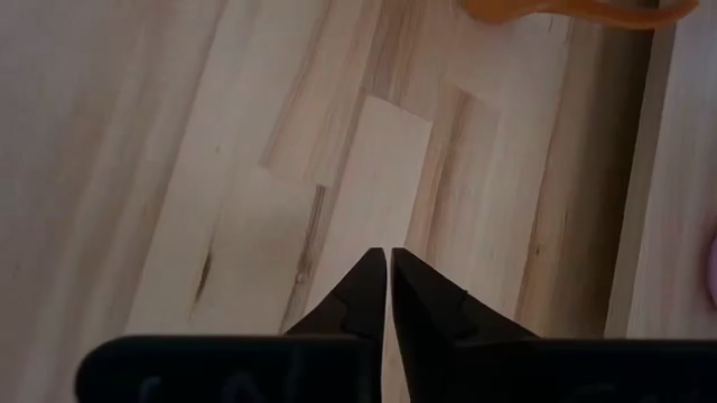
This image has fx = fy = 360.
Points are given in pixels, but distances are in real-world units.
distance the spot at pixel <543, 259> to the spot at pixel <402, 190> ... 12.1 cm
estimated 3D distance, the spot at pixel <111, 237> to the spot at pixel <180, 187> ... 3.1 cm
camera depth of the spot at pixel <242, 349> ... 3.4 cm
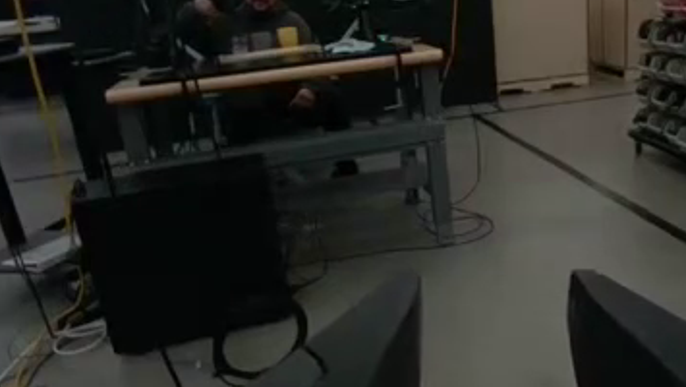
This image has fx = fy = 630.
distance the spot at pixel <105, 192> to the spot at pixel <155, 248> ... 24.9 cm
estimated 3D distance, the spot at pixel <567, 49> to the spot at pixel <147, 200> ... 415.6 cm
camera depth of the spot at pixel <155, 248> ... 228.8 cm
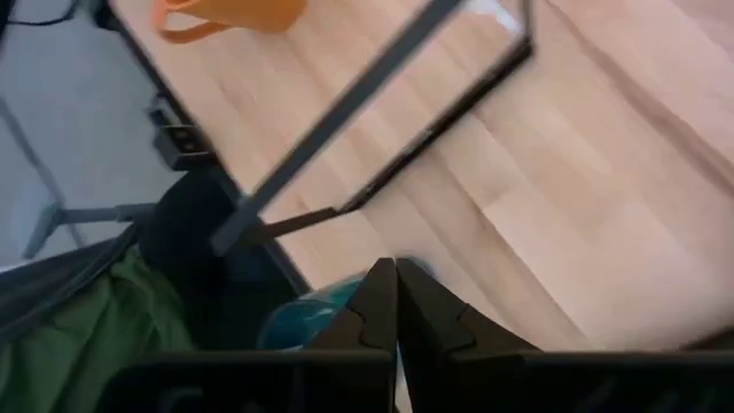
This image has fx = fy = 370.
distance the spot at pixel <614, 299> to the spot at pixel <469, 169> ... 15.0 cm
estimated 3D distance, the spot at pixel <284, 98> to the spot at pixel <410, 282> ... 31.1 cm
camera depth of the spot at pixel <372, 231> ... 36.4 cm
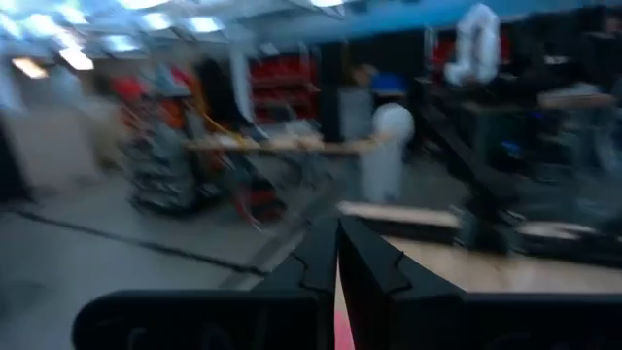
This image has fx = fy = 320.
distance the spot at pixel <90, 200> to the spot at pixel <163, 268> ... 235.6 cm
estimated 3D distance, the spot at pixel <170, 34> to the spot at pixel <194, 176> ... 232.2 cm
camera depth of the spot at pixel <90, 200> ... 405.1 cm
